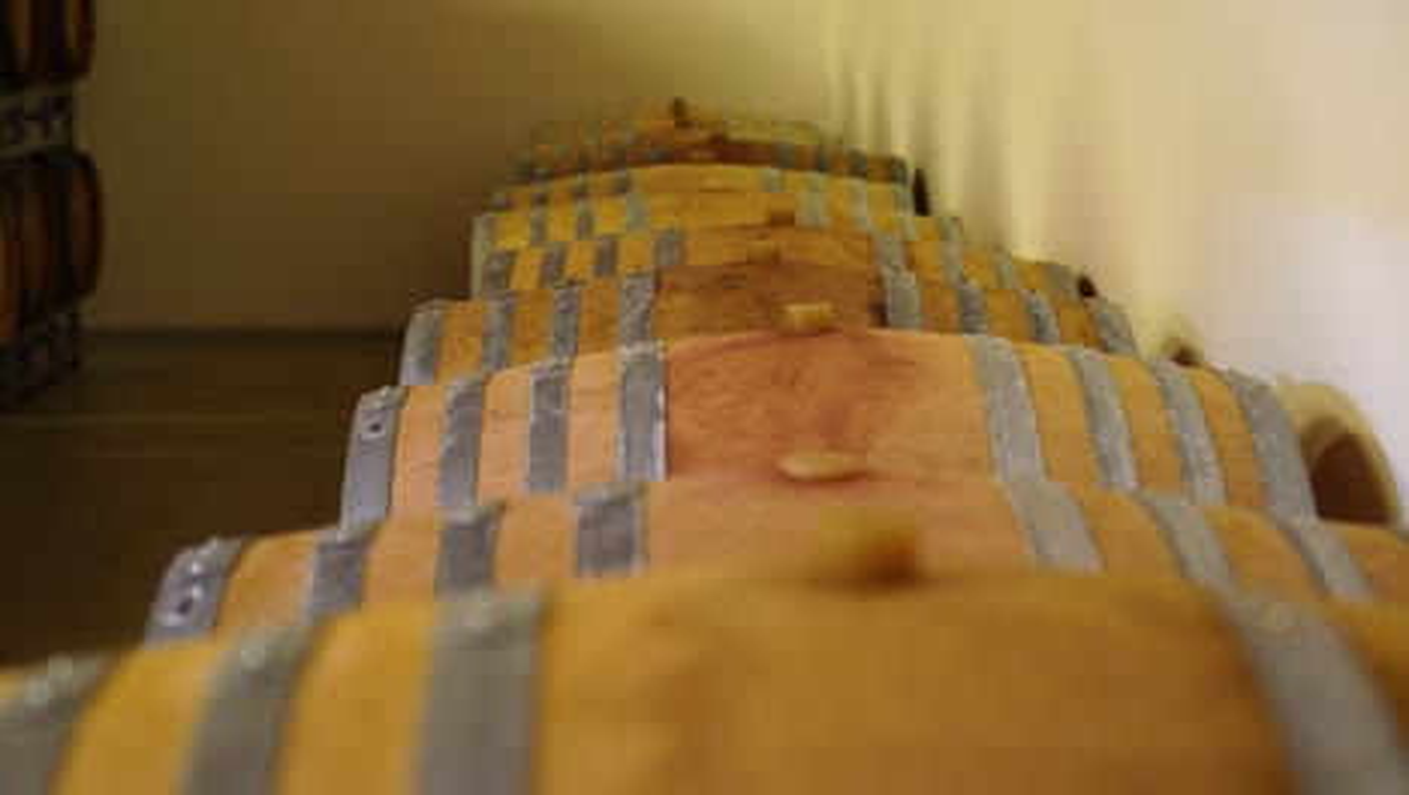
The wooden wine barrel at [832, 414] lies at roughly 267 cm from the camera.
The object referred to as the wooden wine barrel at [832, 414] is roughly 93 cm long.
